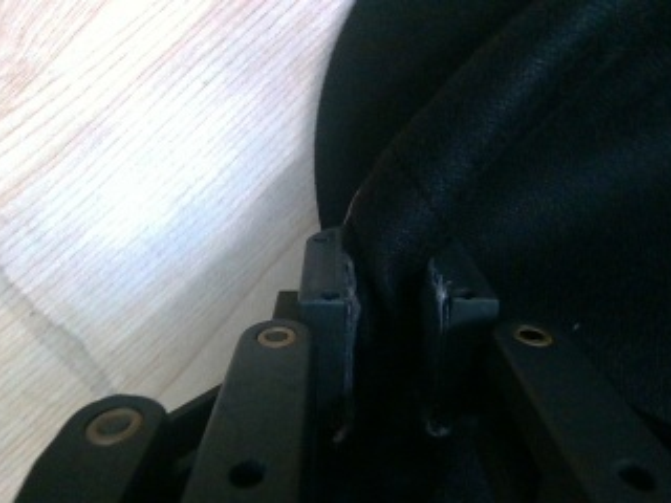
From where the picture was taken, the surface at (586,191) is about 13 cm away.
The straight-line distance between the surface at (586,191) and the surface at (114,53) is 15 cm.
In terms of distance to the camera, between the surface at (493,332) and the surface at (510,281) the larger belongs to the surface at (510,281).
